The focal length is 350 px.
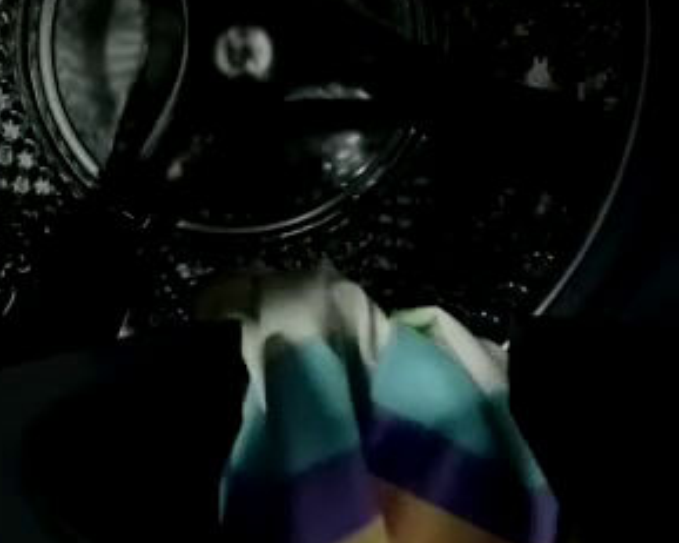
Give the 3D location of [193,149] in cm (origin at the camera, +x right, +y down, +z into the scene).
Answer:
(-19.5, -15.0, 43.7)

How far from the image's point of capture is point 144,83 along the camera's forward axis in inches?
13.77

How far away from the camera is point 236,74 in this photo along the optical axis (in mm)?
396

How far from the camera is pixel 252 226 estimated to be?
19.85 inches

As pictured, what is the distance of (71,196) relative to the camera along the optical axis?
0.384 m

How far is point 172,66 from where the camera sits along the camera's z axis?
34.4cm

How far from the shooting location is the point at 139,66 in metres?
0.337

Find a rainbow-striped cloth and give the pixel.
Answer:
(386, 520)

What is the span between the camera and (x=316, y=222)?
0.514 m

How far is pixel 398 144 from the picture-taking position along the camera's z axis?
473mm

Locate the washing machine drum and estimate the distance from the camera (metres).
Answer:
[233,50], 0.378 metres
